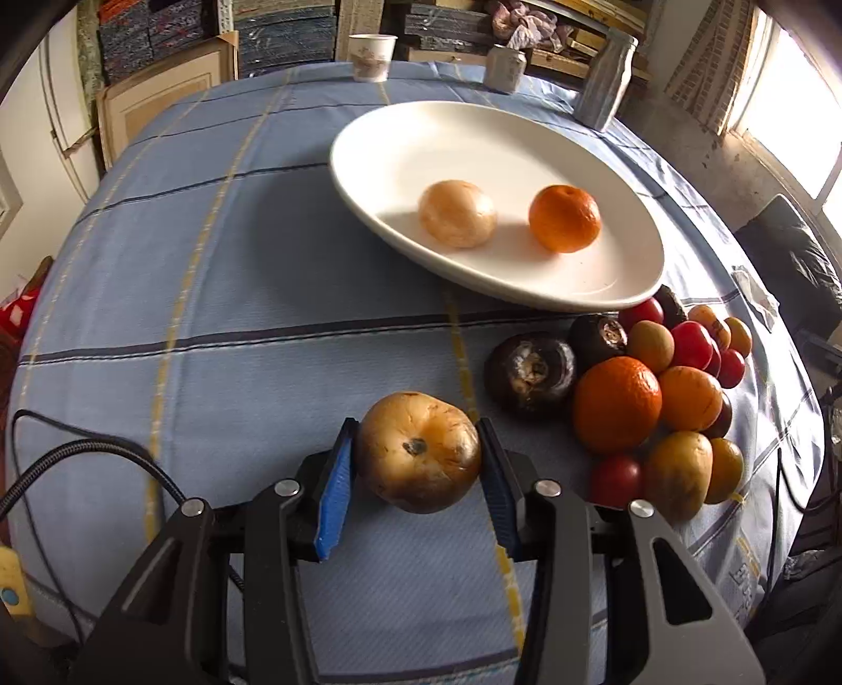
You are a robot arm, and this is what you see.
Question: How far should the jaws open to grab the brown-yellow round fruit at (416,452) in mm?
Answer: From the image, the width of the brown-yellow round fruit at (416,452) is estimated at 43mm.

Question: In this image, which is closer: the white oval plate at (390,153) or the brown-yellow round fruit at (416,452)?
Answer: In the comparison between the white oval plate at (390,153) and the brown-yellow round fruit at (416,452), the closer to the camera is the brown-yellow round fruit.

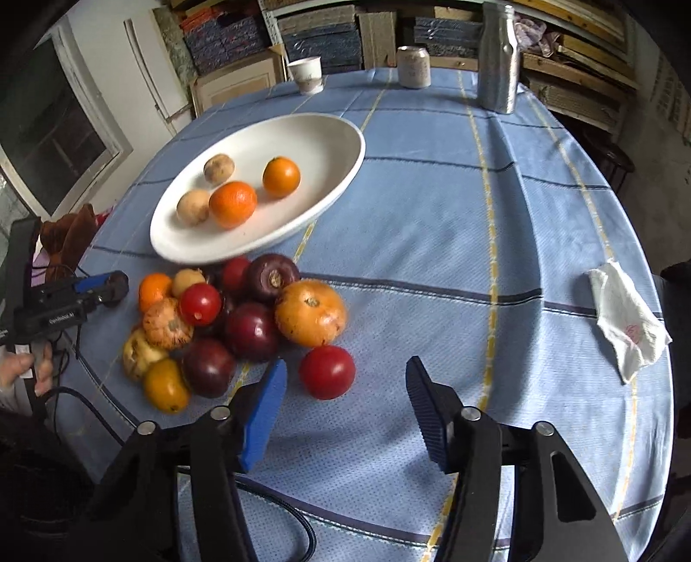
Question: How far should the jaws open to grab the red tomato at (327,369) in mm?
Answer: From the image, the width of the red tomato at (327,369) is estimated at 31mm.

Question: In this image, which is closer: the plate at (324,145) or the red tomato at (327,369)?
Answer: In the comparison between the plate at (324,145) and the red tomato at (327,369), the closer to the camera is the red tomato.

